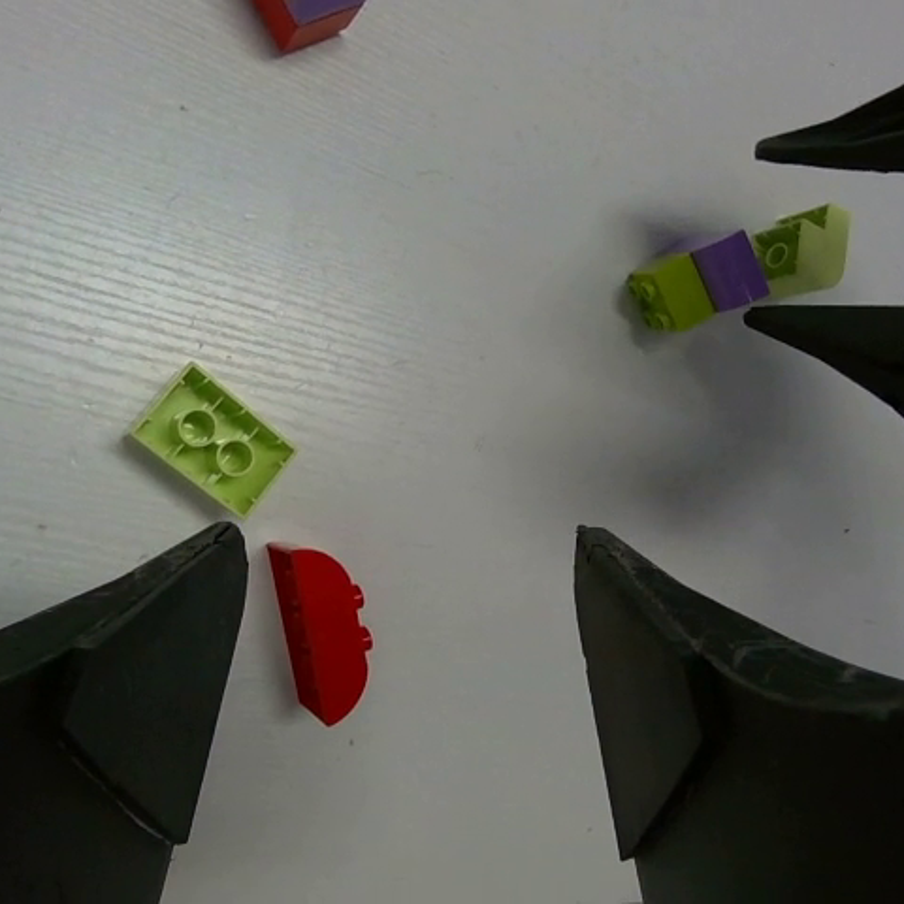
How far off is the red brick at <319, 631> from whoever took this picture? 0.255 metres
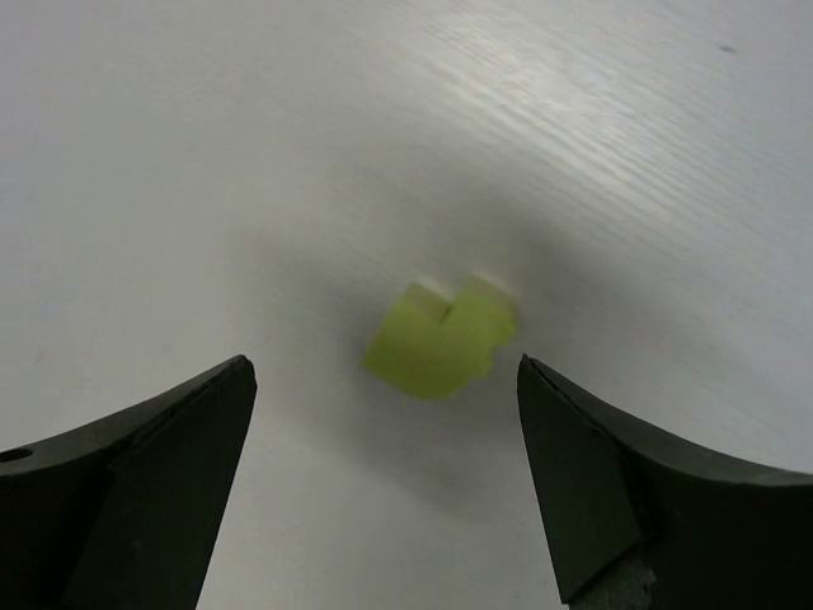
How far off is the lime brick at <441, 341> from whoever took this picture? 0.181 metres
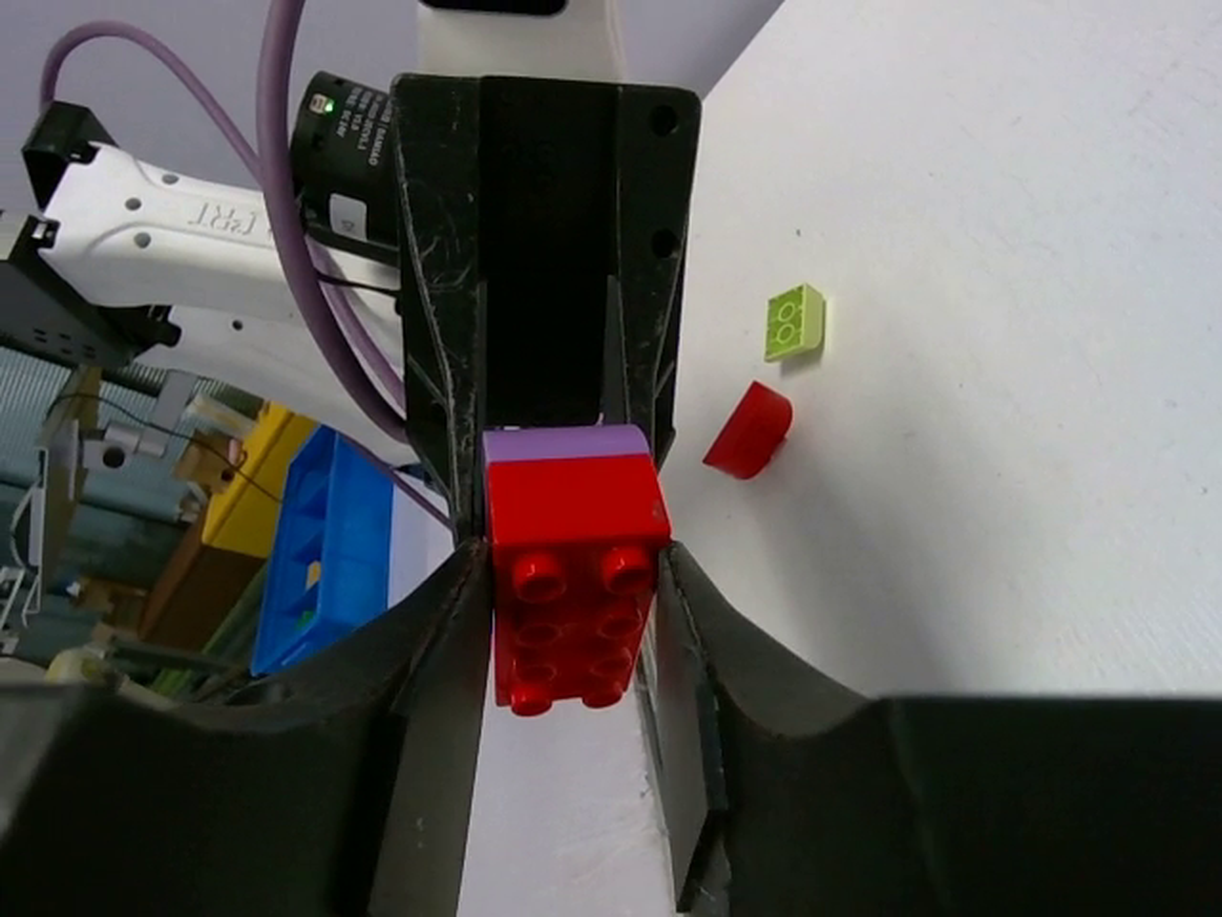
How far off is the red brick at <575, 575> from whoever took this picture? 0.137 metres
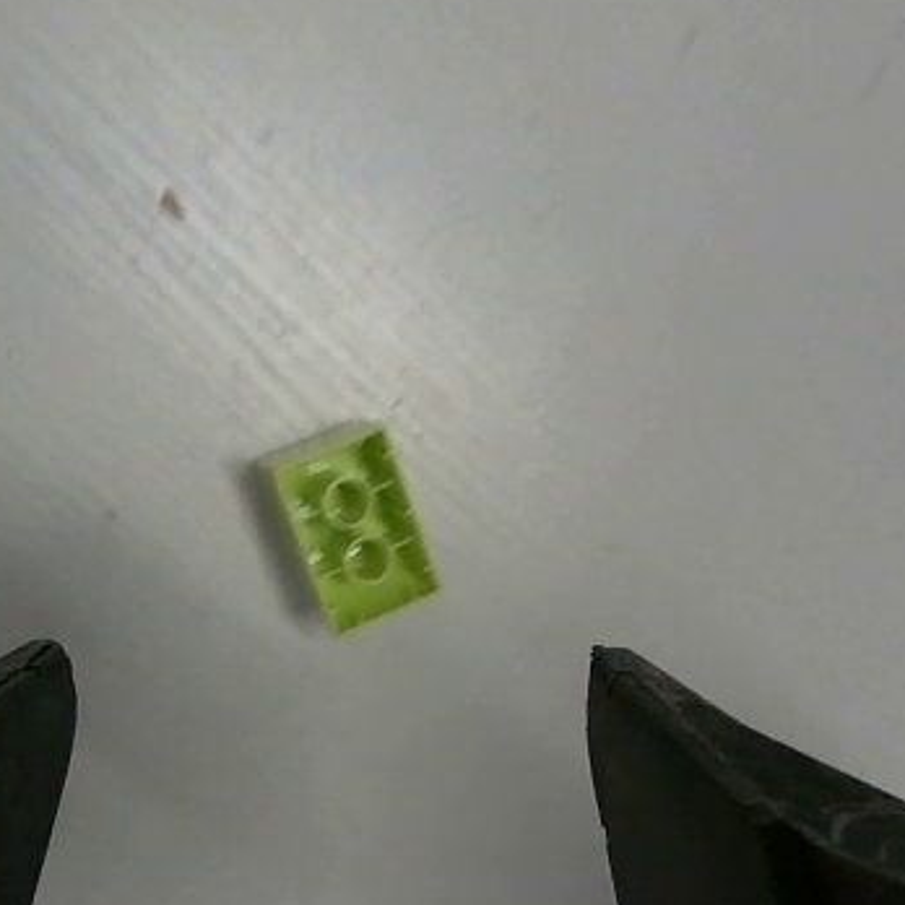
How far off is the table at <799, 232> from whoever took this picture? 0.305 metres
